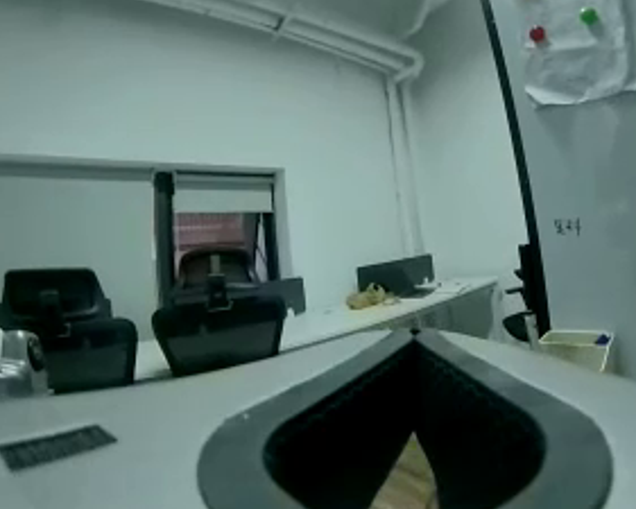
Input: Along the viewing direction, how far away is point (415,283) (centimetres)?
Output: 273.0 centimetres.
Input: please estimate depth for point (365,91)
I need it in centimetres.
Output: 285.2 centimetres.
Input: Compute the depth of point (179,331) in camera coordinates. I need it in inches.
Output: 54.2 inches.
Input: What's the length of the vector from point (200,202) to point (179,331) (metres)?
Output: 1.209 metres.
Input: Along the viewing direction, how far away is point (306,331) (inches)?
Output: 79.4 inches.
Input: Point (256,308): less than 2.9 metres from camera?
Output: Yes.
